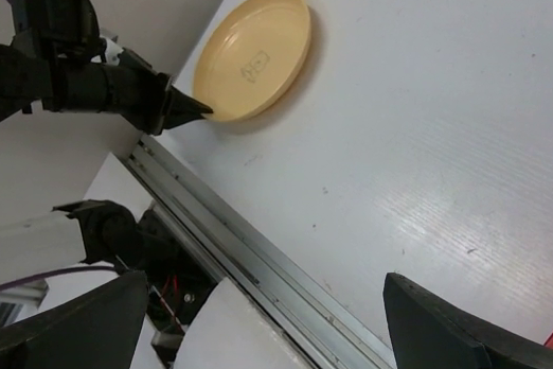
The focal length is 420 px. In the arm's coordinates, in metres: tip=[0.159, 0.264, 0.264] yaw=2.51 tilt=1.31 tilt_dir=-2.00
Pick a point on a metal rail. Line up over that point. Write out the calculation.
Metal rail: at (280, 285)
Going straight down, the gripper lands at: (461, 342)
Error right in the picture: about -0.178 m
Error up in the picture: about 0.073 m
Picture right, in the arm's axes = (cos(yaw), sin(yaw)) = (cos(2.51), sin(2.51)) = (-0.807, 0.590)
Picture up, in the arm's axes = (-sin(yaw), cos(yaw)) = (-0.590, -0.807)
Move = error right * picture right + error up * picture up = -0.178 * (-0.807, 0.590) + 0.073 * (-0.590, -0.807) = (0.101, -0.164) m
Goal = tip + move = (0.159, 0.264) + (0.101, -0.164) = (0.260, 0.100) m
Length of the move = sqrt(0.101^2 + (-0.164)^2) = 0.193 m
Lined up before moving (within 0.02 m)? 0.193 >= 0.02, so no
